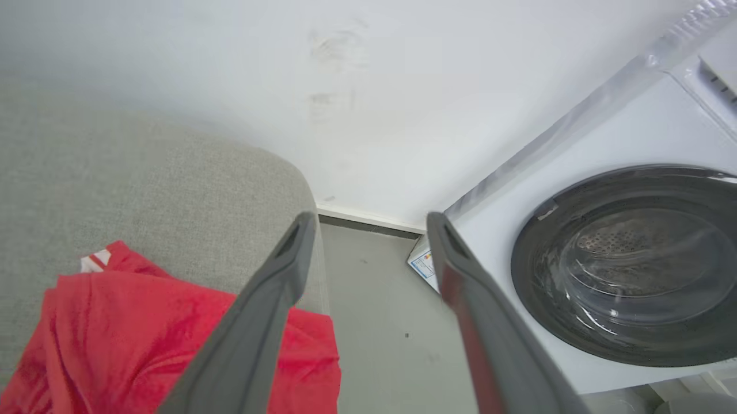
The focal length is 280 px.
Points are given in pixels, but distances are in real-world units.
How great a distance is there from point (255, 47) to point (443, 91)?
33.4 centimetres

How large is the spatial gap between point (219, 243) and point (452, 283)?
9.63 inches

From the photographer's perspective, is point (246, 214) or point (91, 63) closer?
point (246, 214)

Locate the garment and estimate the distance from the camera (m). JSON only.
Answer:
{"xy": [132, 338], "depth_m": 0.158}

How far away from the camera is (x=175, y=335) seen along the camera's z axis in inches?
6.94

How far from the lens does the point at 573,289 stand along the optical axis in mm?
747

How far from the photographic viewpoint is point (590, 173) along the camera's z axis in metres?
0.598

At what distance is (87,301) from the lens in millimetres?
154

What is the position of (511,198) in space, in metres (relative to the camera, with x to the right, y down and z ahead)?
(0.351, -0.009, 0.686)

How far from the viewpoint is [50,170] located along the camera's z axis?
21.5 cm

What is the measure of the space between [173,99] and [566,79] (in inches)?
28.84

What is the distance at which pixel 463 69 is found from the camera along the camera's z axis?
1.663 feet

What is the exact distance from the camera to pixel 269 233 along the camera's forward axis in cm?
30.3

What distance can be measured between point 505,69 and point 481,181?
316 millimetres

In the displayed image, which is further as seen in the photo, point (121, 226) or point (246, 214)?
point (246, 214)

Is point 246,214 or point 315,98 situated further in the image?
point 315,98

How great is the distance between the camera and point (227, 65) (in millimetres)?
442

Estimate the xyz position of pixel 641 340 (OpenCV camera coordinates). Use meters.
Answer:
(0.725, 0.368, 0.707)

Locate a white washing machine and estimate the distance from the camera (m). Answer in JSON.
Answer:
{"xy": [628, 259], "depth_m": 0.664}
